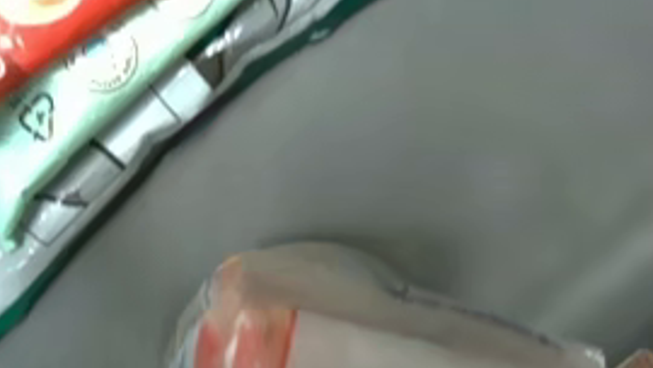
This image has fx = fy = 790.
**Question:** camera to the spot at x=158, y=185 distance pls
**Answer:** Depth: 7 in.

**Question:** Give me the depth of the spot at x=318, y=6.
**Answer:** Its depth is about 6 in.

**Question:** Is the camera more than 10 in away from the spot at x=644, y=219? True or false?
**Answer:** false

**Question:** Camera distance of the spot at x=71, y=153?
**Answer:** Around 6 in.

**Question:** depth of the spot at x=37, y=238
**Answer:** The camera is 6 in from the spot at x=37, y=238.

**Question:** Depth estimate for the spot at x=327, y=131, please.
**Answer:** The spot at x=327, y=131 sits about 7 in away.

